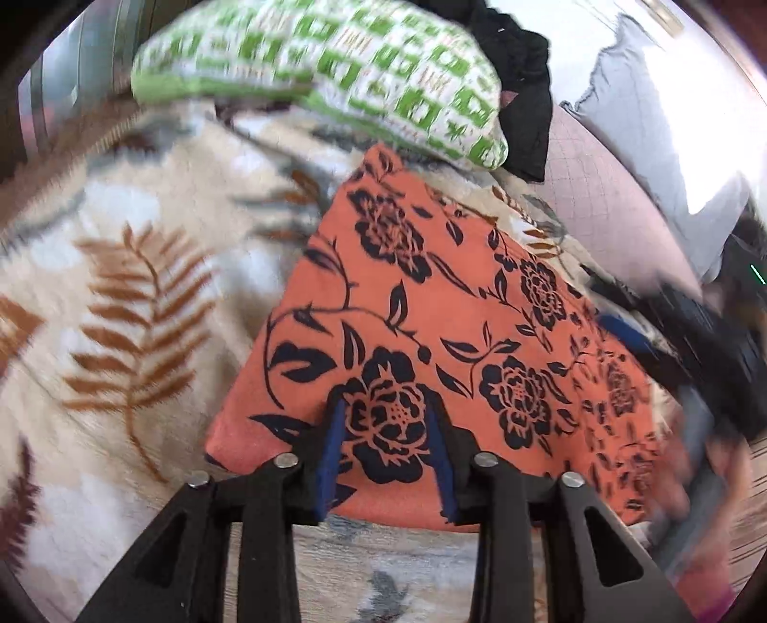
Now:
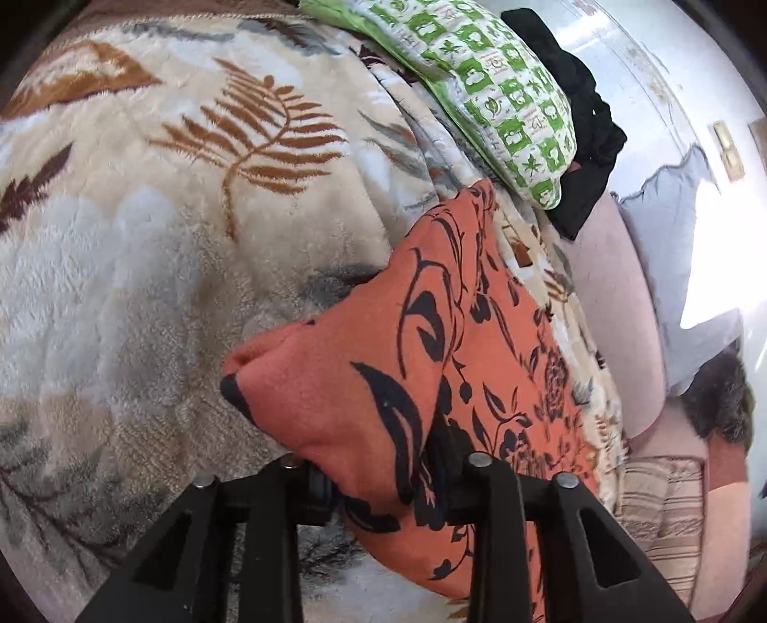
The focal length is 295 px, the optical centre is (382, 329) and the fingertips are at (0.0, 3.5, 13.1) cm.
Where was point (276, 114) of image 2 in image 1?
[143, 284]
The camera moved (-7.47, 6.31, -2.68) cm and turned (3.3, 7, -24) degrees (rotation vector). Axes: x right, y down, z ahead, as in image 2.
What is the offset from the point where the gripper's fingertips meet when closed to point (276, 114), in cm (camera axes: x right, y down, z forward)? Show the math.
In image 1: (143, 284)
Lens distortion: too large to triangulate
Depth ≈ 15.6 cm
Right of the camera ≈ -7.4 cm
Down from the camera ≈ -15.1 cm
Offset = (right, down, depth) - fingertips = (-7.4, -15.1, 15.6) - (0.0, 3.5, 13.1) = (-7.4, -18.6, 2.5) cm
Is that point where the fingertips would close? no
